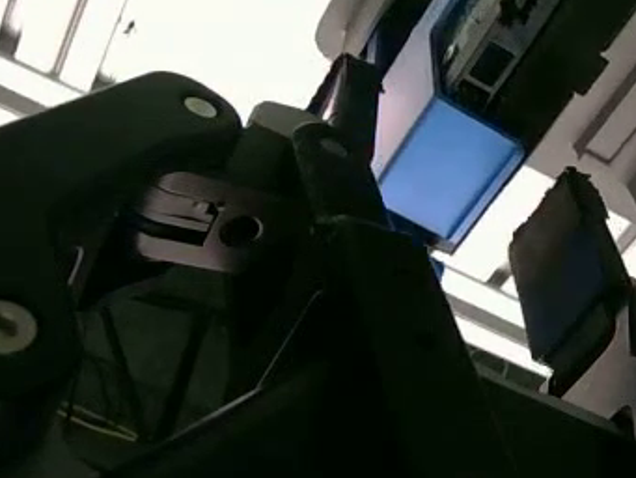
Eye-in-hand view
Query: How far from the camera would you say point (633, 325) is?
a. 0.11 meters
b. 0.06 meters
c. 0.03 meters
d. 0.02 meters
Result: a
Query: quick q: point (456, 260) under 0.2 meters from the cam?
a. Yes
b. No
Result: b
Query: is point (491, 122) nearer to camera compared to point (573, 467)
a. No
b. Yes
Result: a
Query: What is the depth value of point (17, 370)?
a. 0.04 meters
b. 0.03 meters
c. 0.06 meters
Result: c
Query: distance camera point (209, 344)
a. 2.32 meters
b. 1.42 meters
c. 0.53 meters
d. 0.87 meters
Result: b
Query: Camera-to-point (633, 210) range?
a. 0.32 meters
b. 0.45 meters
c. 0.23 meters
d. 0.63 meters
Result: a
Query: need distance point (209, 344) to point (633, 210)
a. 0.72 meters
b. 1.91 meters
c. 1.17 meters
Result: c
